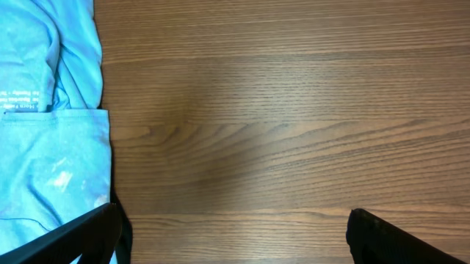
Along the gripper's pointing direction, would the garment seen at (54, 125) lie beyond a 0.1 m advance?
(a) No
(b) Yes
(b)
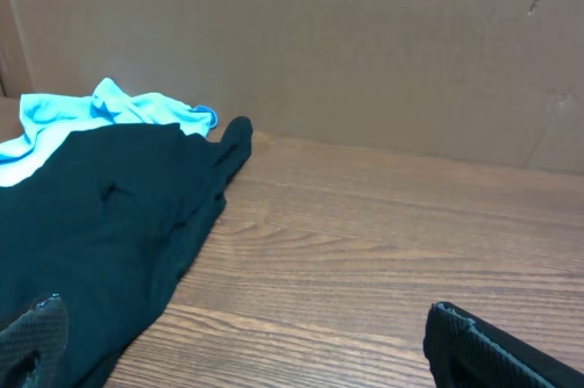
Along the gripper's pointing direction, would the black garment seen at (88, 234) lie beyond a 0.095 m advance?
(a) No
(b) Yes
(b)
